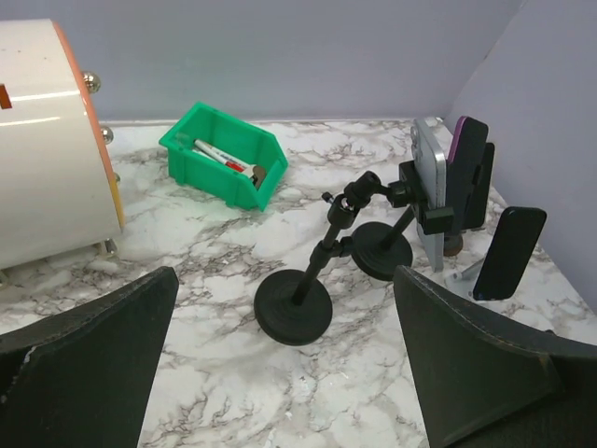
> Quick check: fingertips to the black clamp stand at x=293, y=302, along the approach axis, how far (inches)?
6.4 in.
